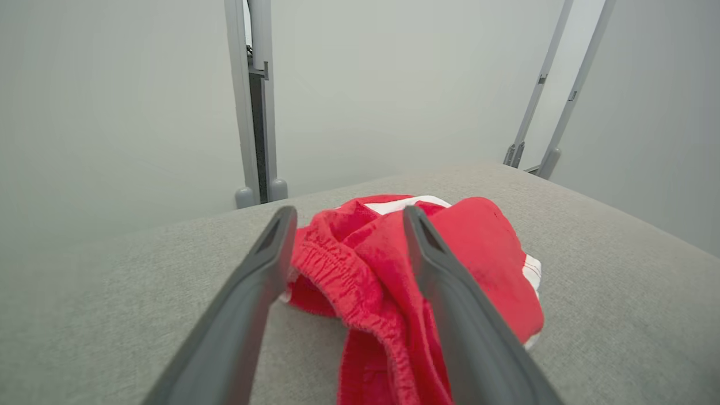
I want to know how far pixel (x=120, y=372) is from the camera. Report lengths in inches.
Pixel (x=120, y=372) sits about 6.6 inches away.

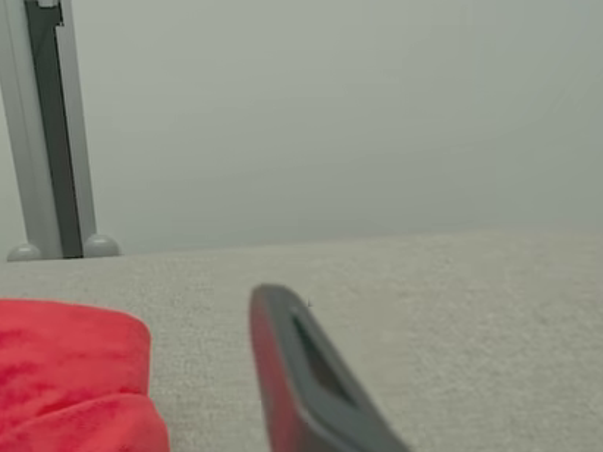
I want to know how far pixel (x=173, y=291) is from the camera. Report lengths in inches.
Pixel (x=173, y=291) sits about 15.7 inches away.

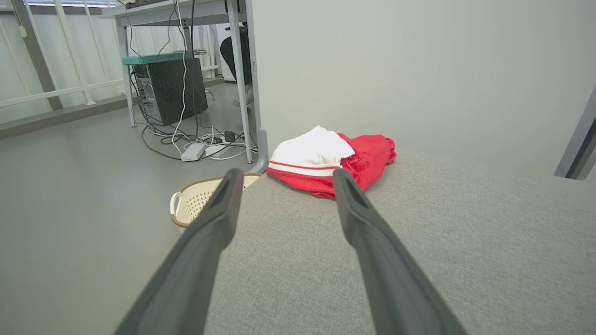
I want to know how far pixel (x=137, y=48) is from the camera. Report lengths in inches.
Pixel (x=137, y=48) sits about 77.8 inches away.

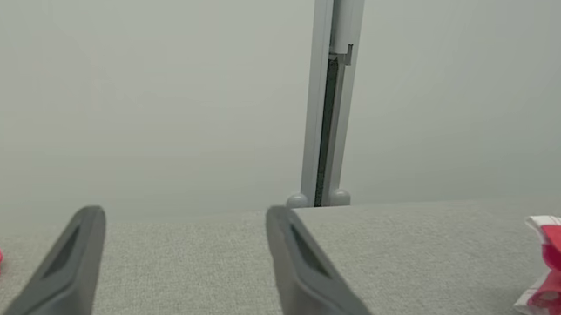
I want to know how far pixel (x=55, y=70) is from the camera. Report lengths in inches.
Pixel (x=55, y=70) sits about 24.2 inches away.

